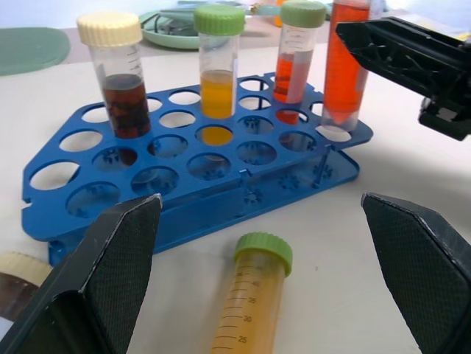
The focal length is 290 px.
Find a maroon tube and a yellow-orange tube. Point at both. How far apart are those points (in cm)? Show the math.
Maroon tube: at (121, 88), depth: about 18.3 cm
Yellow-orange tube: at (251, 299), depth: about 14.1 cm
Offset in the image plane: about 14.0 cm
Depth offset = 18.3 - 14.1 = 4.2 cm
Total distance = sqrt(offset in the image plane^2 + depth offset^2) = sqrt(14.0^2 + 4.2^2) = 14.6 cm
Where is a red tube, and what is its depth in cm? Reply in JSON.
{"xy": [297, 57], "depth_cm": 22.9}
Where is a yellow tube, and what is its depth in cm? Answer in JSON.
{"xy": [219, 77], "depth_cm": 21.0}
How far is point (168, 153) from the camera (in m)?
0.20
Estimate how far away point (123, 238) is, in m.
0.07
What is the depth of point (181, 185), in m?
0.17
